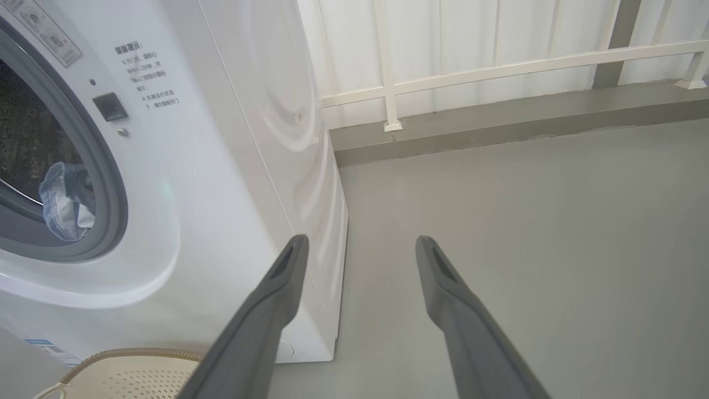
closer one? the surface at 606,215 / the white railing at 498,72 Looks like the surface at 606,215.
From this vantage point, how far off is the surface at 130,344? Maybe 46.5 centimetres.
How far is the white railing at 498,72 located from the surface at 130,344? That's roughly 132.6 centimetres.
Out of the surface at 246,44 and the surface at 455,236, which is closer in? The surface at 246,44, I think.
